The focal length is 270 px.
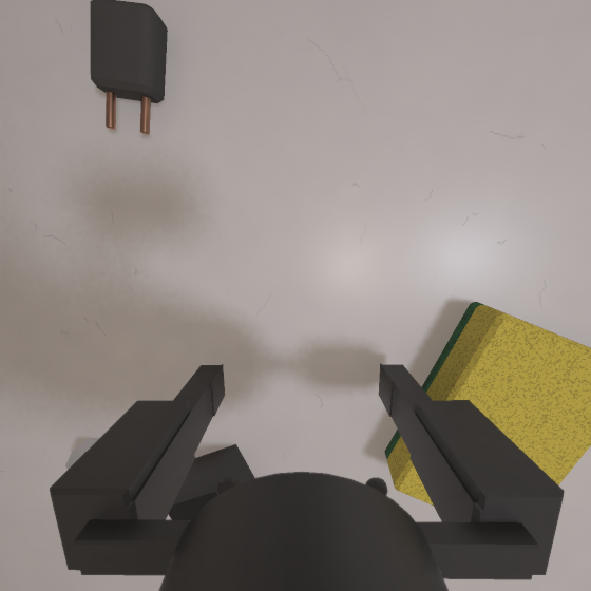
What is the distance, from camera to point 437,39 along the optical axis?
0.413 ft

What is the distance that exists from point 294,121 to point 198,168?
0.057 m

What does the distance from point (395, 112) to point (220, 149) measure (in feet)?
0.302

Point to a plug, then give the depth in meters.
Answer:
[128, 56], 0.126 meters

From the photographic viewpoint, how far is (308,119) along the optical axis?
5.46 inches

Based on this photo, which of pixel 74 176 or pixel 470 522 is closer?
pixel 470 522

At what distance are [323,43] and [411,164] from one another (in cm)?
7.2

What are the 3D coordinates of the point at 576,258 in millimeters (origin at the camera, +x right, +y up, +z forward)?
(145, 19, 139)

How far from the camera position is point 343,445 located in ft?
0.578

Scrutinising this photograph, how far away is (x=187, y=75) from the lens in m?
0.140

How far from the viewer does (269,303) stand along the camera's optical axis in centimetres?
16.1

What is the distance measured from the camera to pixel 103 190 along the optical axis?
0.158 m

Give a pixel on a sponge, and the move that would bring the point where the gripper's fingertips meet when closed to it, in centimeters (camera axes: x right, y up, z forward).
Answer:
[511, 392], offset (10.0, 0.1, -2.3)

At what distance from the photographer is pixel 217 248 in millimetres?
158

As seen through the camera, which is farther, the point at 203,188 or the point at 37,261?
the point at 37,261

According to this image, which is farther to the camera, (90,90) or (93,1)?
(90,90)

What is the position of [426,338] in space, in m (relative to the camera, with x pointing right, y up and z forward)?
(0.076, -0.025, 0.156)

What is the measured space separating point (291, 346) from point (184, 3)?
187mm

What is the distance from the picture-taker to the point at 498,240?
14.1 centimetres
